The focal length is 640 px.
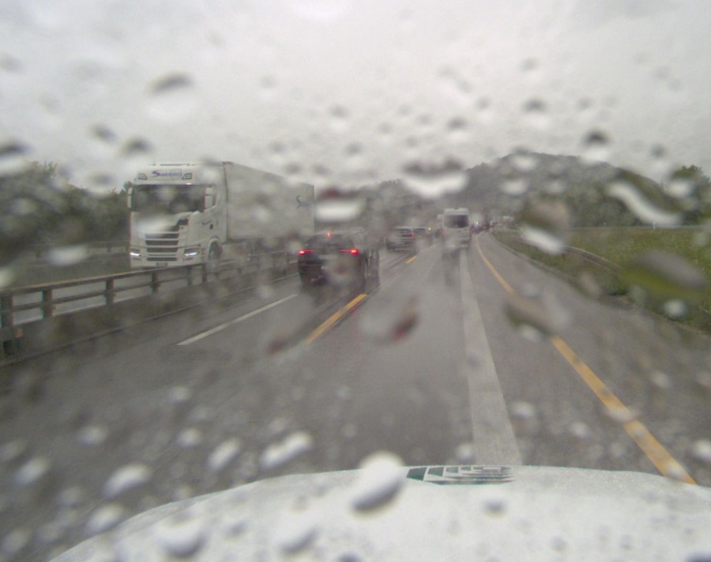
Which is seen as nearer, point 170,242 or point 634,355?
point 634,355

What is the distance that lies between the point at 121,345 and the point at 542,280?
10.8 metres

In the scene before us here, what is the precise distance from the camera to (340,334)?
16.4 meters

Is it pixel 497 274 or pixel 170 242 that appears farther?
pixel 170 242

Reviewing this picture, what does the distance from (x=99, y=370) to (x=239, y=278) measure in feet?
19.8

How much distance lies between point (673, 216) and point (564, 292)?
207 feet

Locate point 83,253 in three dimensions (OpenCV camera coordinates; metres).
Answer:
(-3.50, -0.40, 9.16)

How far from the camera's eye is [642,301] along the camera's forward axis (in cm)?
1162

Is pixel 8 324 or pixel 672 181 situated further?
pixel 672 181

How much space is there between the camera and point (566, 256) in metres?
22.8

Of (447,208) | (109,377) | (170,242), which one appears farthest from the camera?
(447,208)

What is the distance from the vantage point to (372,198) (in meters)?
16.3

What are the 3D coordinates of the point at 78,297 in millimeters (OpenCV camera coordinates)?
(-3571, 175, 9240)

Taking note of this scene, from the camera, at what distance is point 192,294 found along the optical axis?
13.4m

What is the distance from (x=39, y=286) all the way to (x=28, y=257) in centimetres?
40

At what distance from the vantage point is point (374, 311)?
16.7m

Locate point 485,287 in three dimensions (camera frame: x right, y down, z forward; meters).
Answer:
(3.18, 0.13, 14.99)

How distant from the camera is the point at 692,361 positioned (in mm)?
6595

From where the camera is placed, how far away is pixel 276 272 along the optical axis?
1930 cm

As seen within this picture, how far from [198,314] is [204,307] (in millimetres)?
281

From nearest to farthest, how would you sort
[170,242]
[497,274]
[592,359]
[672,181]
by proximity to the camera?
[592,359]
[497,274]
[170,242]
[672,181]

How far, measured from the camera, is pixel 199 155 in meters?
23.8

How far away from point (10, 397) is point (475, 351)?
5635 mm
